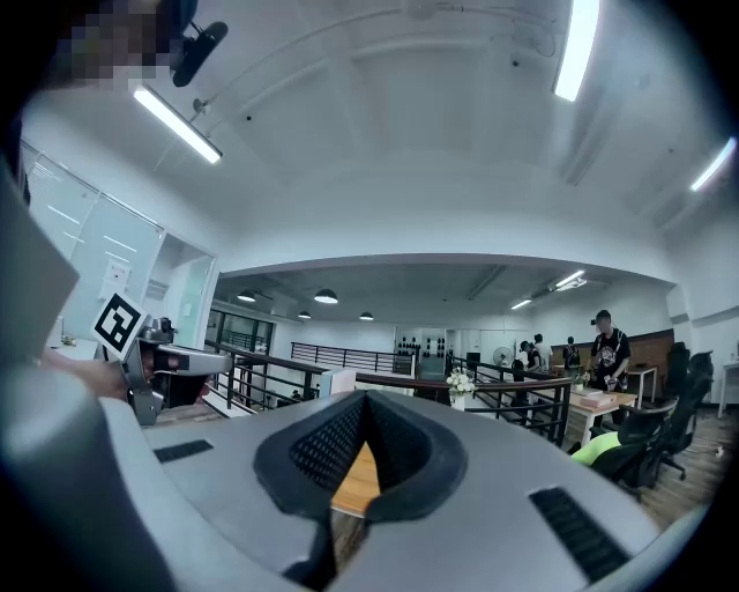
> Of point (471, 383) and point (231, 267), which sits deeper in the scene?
Point (231, 267)
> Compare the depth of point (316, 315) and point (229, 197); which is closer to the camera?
Point (229, 197)
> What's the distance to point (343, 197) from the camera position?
2.05m
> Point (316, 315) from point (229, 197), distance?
5.46m
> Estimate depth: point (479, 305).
5.47m
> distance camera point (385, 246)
1.69m
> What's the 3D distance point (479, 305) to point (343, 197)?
5.59m
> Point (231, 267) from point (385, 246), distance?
2.44m
